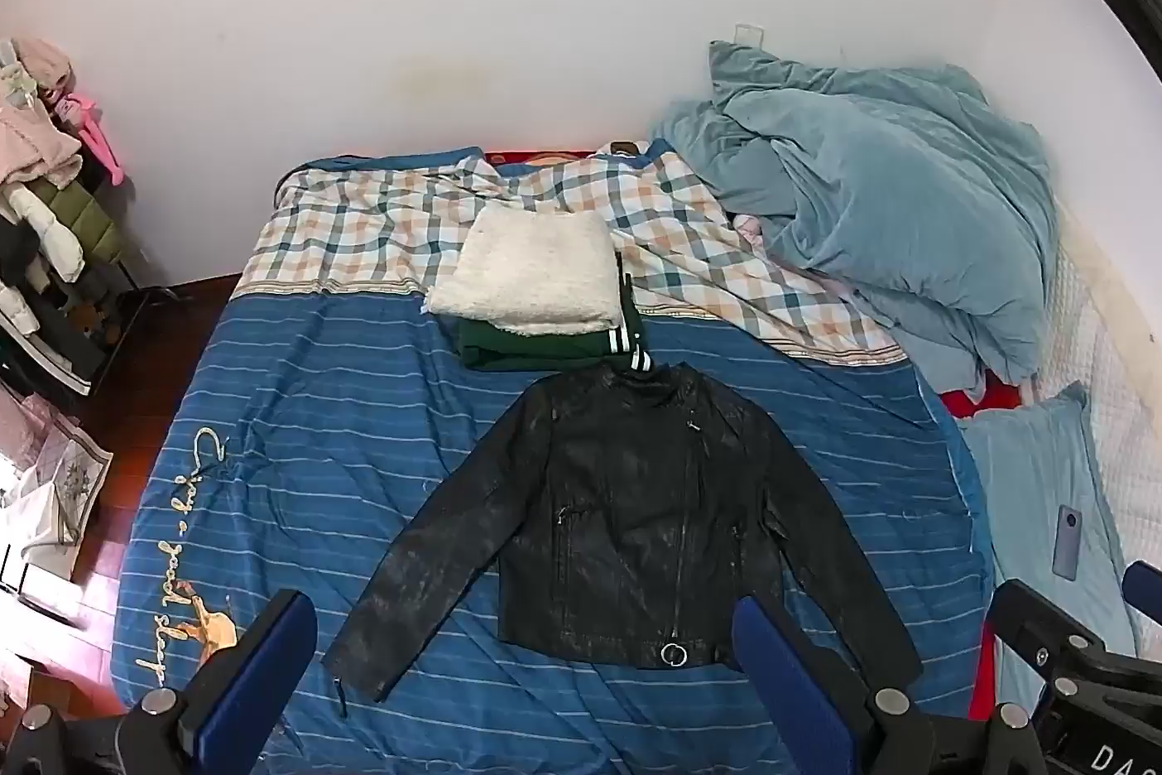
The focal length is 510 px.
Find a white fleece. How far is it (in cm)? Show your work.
Pixel: (533, 271)
Edges: (458, 262), (617, 279)
Size in pixels = √((617 − 458)² + (279 − 262)²) = 160 px
Real size ≈ 29.1 cm
Distance from the camera = focal length × real size / size in pixels = 510 × 29.1 / 160 = 92.8 cm
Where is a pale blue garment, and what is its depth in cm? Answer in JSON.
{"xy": [887, 182], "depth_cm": 67.3}
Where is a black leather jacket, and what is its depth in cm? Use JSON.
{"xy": [634, 503], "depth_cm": 76.2}
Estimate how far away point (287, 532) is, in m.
0.756
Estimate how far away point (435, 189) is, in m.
1.202
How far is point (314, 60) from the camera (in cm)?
102.4
